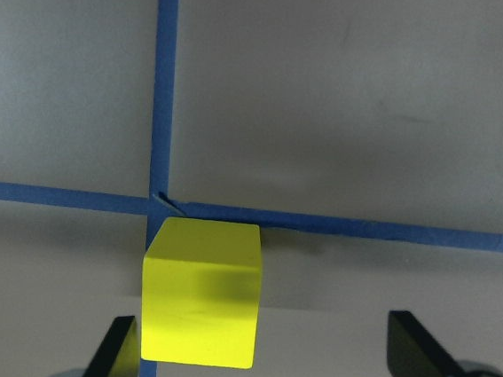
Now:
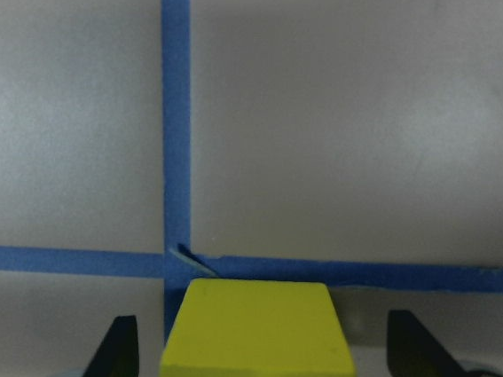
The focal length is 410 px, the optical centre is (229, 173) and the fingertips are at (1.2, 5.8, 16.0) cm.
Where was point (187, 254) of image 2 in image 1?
[165, 199]
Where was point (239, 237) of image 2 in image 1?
[203, 189]
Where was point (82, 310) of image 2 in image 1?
[88, 234]
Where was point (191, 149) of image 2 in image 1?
[172, 126]
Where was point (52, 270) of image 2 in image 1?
[67, 205]
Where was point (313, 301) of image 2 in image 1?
[247, 233]
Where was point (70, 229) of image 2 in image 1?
[82, 176]
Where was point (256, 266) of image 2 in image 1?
[213, 211]
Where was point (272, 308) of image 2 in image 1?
[221, 237]
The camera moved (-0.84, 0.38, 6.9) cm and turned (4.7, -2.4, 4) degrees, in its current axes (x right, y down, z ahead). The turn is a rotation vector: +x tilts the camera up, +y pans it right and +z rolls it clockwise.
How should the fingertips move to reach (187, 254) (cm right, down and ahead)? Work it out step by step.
Match in image 1: (165, 199)
Lens distortion: small
With the camera's turn undone = (165, 199) rotated by (-4.7, 2.4, -4) degrees = (185, 237)
Parallax in y = 237 − 254 = -17 px
Pixels from centre = 237 − 173 = 64 px
Depth = (focal length × move down − pixels from centre × move ahead) ÷ parallax = (410 × 0.38 − 64 × 6.9) ÷ (-17) = (155.8 − 441.6) ÷ (-17) = -285.8 ÷ (-17) = 16.8 cm
Right of the camera = (x − centre x) × depth ÷ focal length = (187 − 229) × 16.8 ÷ 410 = -1.7 cm
Down from the camera = (y − centre y) × depth ÷ focal length = (254 − 173) × 16.8 ÷ 410 = 3.3 cm
From the fingertips = (right, down, depth) − fingertips = (-1.7, 3.3, 16.8) − (1.2, 5.8, 16.0) = (-2.9, -2.5, 0.8) cm
Between the fingers? no
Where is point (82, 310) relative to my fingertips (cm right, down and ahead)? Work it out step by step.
Match in image 1: (88, 234)
Lens distortion: small
With the camera's turn undone = (88, 234) rotated by (-4.7, 2.4, -4) degrees = (111, 277)
Parallax in y = 277 − 310 = -33 px
Pixels from centre = 277 − 173 = 104 px
Depth = (focal length × move down − pixels from centre × move ahead) ÷ parallax = (410 × 0.38 − 104 × 6.9) ÷ (-33) = (155.8 − 717.6) ÷ (-33) = -561.8 ÷ (-33) = 17.0 cm
Right of the camera = (x − centre x) × depth ÷ focal length = (82 − 229) × 17.0 ÷ 410 = -6.1 cm
Down from the camera = (y − centre y) × depth ÷ focal length = (310 − 173) × 17.0 ÷ 410 = 5.7 cm
From the fingertips = (right, down, depth) − fingertips = (-6.1, 5.7, 17.0) − (1.2, 5.8, 16.0) = (-7.3, -0.1, 1.0) cm
Between the fingers? no
